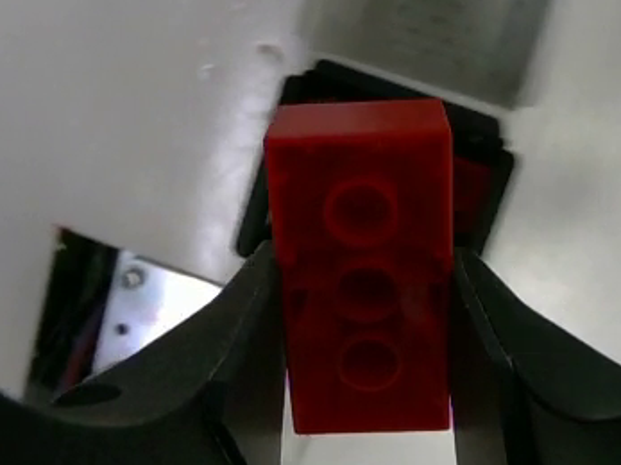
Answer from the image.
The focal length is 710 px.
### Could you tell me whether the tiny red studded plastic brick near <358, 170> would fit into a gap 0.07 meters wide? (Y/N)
Y.

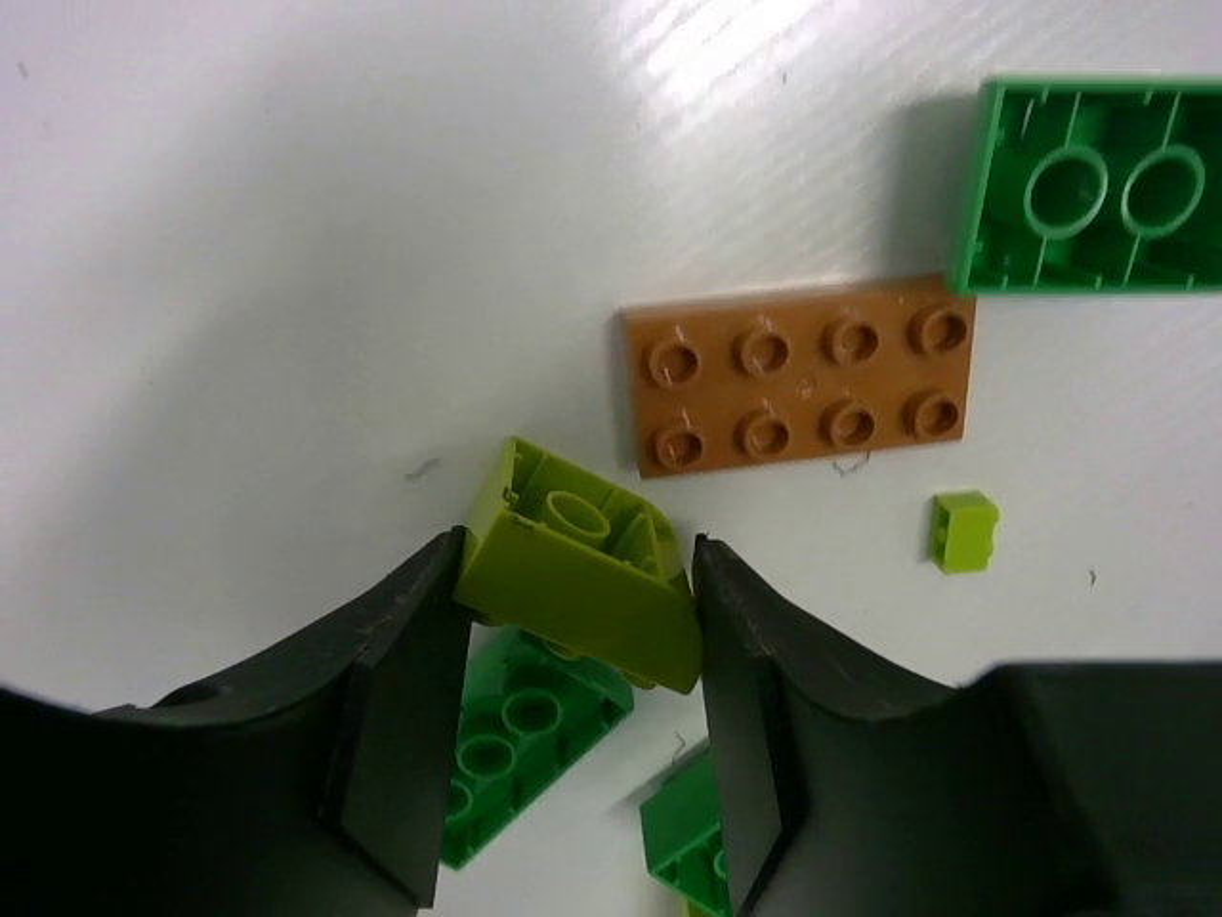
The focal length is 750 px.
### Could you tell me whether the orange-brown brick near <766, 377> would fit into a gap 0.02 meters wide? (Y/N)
N.

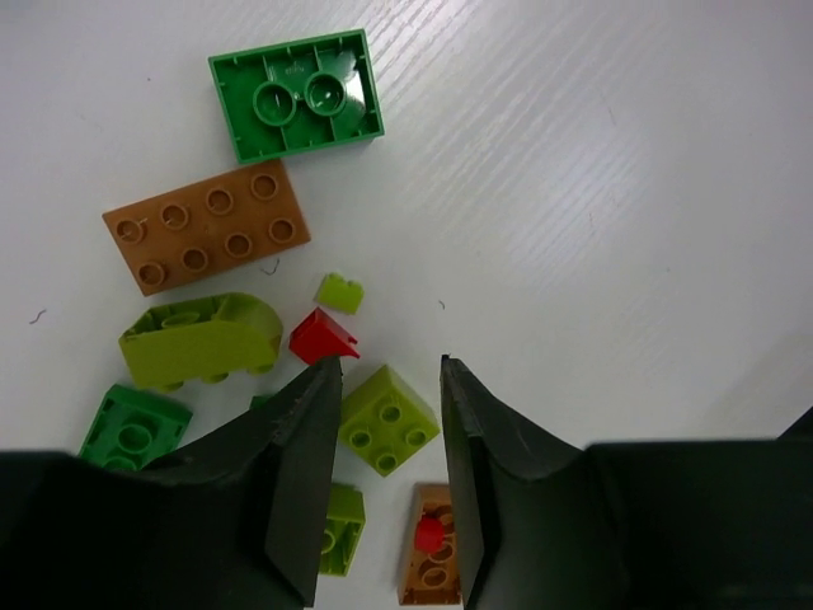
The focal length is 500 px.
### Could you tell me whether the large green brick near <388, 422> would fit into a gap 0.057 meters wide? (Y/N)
Y.

